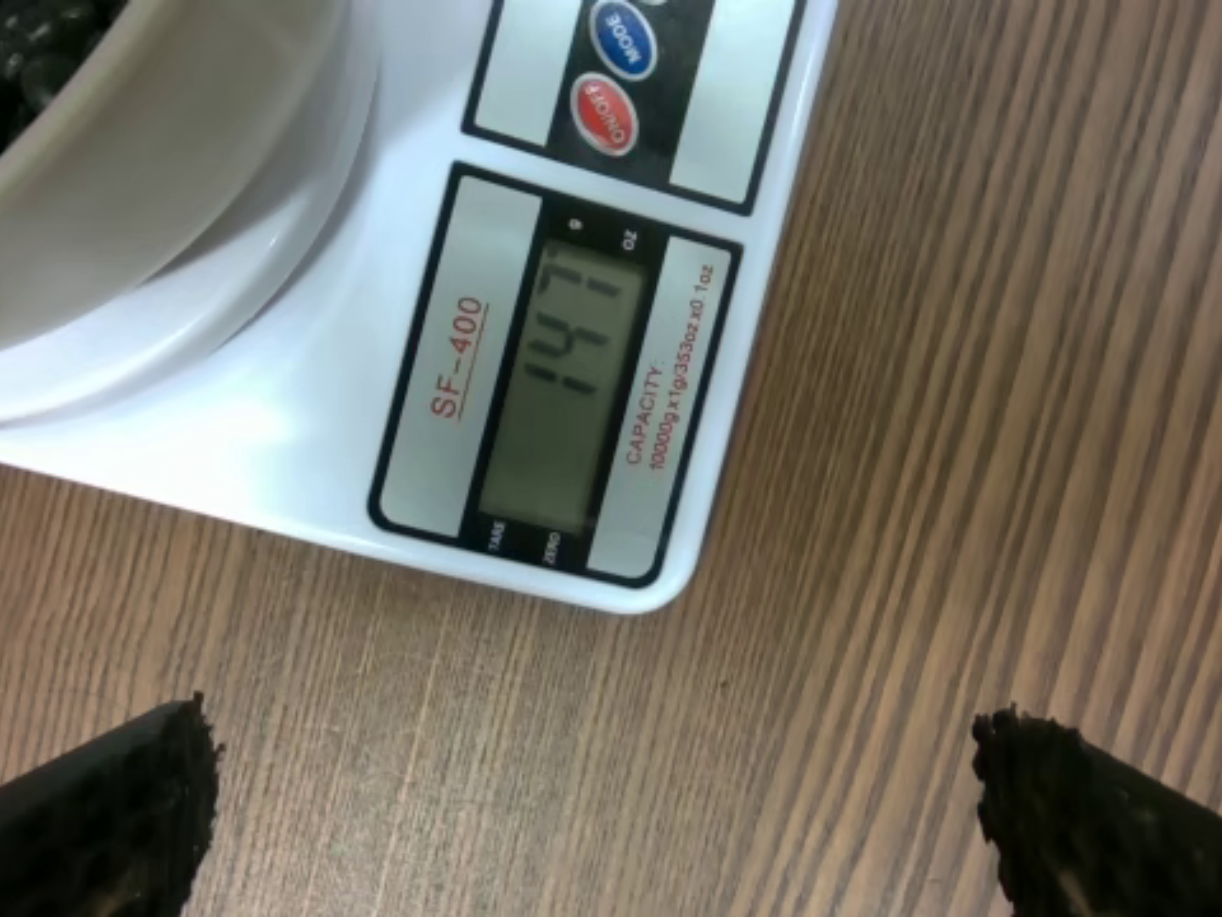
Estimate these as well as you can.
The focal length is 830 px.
Q: How long is the display at (x=591, y=284) in reality?
A: 5.1 centimetres, roughly.
Q: Teleop here, how wide is the display at (x=591, y=284) so I can set the jaws?
A: It measures about 2.0 centimetres.
Q: Of the bowl at (x=110, y=187) and the scale at (x=416, y=380), which is a longer way from the camera?
A: That's the scale.
Q: i need the depth for the display at (x=591, y=284)
A: Roughly 15.3 centimetres from the viewpoint.
